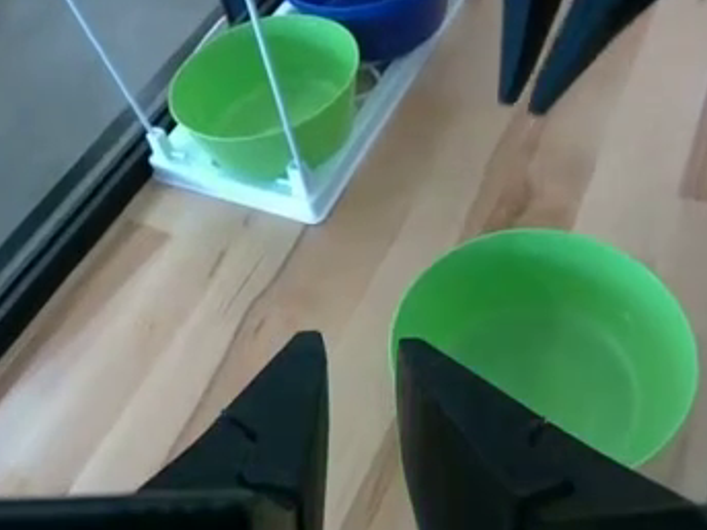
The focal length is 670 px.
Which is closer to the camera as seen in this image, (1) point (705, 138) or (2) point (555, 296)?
(2) point (555, 296)

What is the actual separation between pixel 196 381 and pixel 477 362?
5.67 inches

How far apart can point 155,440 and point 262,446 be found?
0.935ft

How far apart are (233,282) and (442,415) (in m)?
0.311

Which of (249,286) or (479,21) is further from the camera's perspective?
(479,21)

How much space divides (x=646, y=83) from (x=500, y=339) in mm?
205

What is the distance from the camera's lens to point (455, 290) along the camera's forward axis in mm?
317

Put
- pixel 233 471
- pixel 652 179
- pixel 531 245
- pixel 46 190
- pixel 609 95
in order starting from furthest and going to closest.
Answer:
pixel 46 190
pixel 609 95
pixel 652 179
pixel 531 245
pixel 233 471

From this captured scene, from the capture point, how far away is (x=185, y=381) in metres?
0.347

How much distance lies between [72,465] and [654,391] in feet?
0.900

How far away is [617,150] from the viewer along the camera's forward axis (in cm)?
39.1

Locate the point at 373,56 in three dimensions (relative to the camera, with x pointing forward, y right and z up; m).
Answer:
(0.442, 0.012, 0.139)

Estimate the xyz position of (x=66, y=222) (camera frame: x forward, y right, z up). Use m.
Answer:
(0.411, -0.183, 0.027)

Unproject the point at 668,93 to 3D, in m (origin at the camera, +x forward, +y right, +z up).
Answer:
(0.410, 0.189, 0.103)

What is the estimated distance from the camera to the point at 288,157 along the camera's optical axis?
1.232ft

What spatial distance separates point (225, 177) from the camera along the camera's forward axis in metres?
0.411

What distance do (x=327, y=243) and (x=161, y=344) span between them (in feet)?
0.361

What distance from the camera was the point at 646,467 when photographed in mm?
284

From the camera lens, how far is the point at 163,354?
360 mm

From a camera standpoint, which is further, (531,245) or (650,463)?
(531,245)

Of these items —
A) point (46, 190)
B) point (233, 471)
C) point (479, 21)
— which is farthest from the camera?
point (46, 190)

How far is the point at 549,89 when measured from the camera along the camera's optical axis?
0.254 meters

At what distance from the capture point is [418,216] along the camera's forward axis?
0.387 metres
